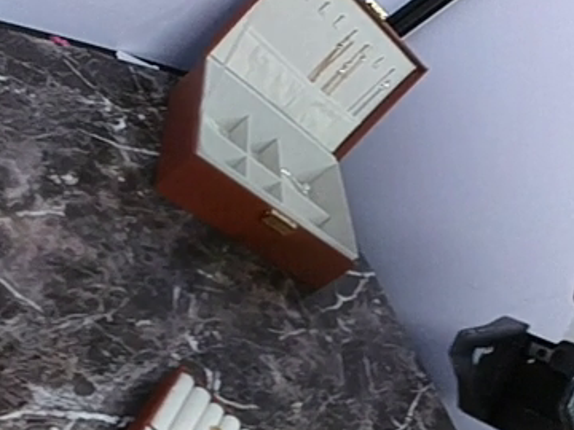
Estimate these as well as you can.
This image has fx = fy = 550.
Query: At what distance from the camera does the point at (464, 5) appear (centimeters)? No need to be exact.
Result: 78
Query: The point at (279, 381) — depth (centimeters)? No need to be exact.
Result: 48
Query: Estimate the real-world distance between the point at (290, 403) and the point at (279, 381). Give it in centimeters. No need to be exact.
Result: 2
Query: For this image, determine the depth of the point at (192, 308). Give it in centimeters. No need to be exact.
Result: 45
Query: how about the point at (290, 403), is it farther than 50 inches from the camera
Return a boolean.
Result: false
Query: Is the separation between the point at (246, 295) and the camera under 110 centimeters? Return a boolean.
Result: true
